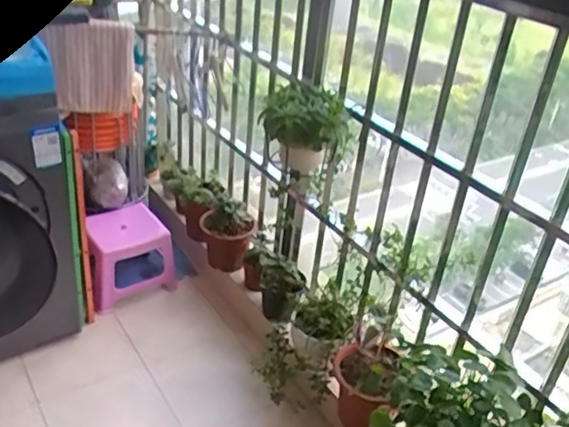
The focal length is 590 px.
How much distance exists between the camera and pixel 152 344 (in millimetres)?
1792

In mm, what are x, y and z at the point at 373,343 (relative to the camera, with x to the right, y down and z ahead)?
(215, 312, 1427)

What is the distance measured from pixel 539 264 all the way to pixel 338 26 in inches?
29.60

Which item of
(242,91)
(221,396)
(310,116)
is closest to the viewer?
(310,116)

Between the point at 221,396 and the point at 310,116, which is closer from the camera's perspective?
the point at 310,116

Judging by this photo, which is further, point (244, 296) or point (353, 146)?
point (244, 296)

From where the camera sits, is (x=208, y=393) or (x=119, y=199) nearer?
(x=208, y=393)

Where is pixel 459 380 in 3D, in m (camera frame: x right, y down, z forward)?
(0.366, 0.349, 1.240)

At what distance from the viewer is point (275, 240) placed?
1901 millimetres

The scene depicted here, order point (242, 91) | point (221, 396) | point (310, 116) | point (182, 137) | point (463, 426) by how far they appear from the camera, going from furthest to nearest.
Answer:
point (182, 137) > point (242, 91) > point (221, 396) > point (310, 116) > point (463, 426)

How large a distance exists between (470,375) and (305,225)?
68.3cm

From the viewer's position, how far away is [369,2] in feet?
4.336

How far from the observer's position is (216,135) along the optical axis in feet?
6.773

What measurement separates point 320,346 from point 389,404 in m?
0.278

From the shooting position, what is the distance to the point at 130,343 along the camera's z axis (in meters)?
1.782

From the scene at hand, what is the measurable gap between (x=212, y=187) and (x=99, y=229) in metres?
0.416

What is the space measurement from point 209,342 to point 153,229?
0.428 meters

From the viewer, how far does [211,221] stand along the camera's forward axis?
193.5cm

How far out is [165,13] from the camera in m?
2.110

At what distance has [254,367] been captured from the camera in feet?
5.501

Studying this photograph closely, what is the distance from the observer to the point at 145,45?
88.90 inches

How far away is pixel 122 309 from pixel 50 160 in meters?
0.622

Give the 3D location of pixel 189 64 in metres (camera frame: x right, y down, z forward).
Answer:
(-0.326, -0.510, 2.037)
